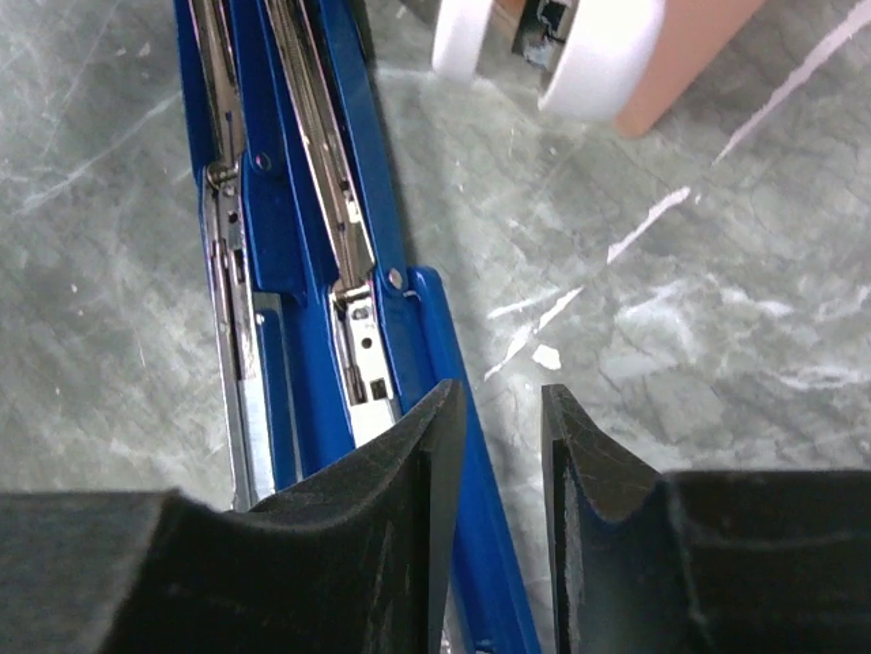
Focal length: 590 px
Prompt: Is the blue stapler left or right of the gripper, and by how much in cm?
Response: To be in line with the blue stapler, the fingertips should slide 5.1 cm to the left.

Prompt: How much further along its pointing direction must the tool tip go to reach the level of the blue stapler in cm?
Response: The fingertips would draw even with the blue stapler after a forward move of 3.2 cm.

